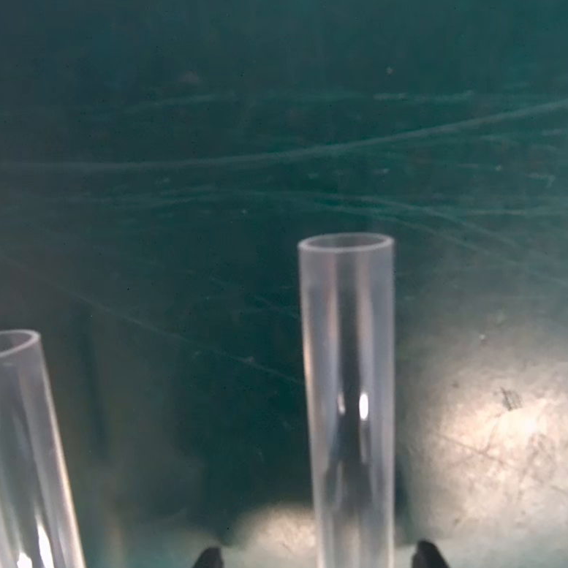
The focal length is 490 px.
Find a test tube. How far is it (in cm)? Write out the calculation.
Position in the image: (343, 262)
Endpoints: (311, 455), (394, 455)
Span in the image = 394 − 311 = 83 px
Real span ≈ 1.6 cm
Depth = focal length × real span ÷ span in the image = 490 × 1.6 ÷ 83 = 9.4 cm
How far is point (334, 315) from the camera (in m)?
0.088
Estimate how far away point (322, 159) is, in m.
0.085
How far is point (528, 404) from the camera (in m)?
0.095
